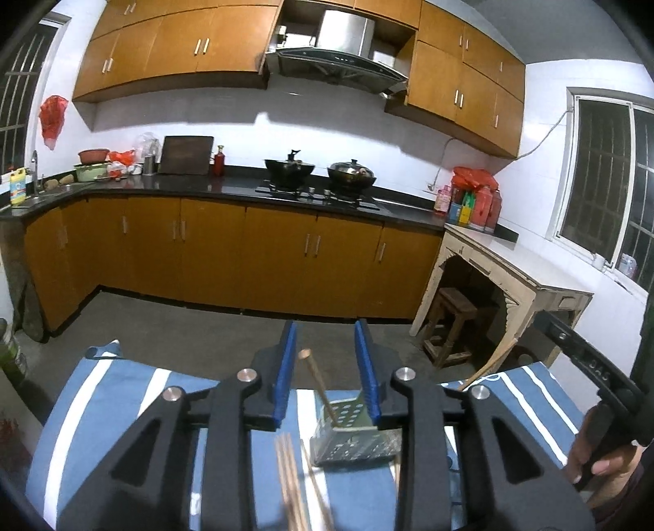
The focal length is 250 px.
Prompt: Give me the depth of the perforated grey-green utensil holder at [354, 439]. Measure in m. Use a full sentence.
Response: The perforated grey-green utensil holder at [354, 439] has a depth from the camera of 0.23 meters.

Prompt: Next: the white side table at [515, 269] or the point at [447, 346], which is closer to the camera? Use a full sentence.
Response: When the white side table at [515, 269] and the point at [447, 346] are compared by distance to the camera, the closer is the white side table at [515, 269].

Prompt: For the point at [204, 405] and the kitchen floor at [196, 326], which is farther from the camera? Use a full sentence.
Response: Of the point at [204, 405] and the kitchen floor at [196, 326], the one sitting further away is the kitchen floor at [196, 326].

